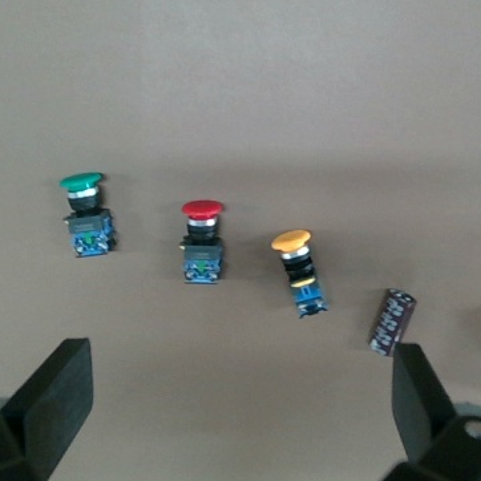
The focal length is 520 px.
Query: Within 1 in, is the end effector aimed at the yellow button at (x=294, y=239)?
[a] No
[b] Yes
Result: [a]
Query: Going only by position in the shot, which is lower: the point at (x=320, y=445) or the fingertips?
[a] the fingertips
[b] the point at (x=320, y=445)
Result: [b]
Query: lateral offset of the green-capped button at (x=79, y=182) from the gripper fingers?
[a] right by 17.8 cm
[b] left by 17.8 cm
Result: [b]
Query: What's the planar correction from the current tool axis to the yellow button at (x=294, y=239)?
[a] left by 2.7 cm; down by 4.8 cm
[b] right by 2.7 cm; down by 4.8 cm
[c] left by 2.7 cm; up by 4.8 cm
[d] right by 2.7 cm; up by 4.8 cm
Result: [b]
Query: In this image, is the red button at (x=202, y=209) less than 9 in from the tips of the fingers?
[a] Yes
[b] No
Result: [b]
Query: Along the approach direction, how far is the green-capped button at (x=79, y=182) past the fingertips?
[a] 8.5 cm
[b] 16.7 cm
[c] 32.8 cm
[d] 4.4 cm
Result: [c]
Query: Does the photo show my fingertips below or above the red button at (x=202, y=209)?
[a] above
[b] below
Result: [b]
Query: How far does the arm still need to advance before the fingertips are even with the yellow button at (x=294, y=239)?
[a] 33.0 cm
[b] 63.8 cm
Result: [a]
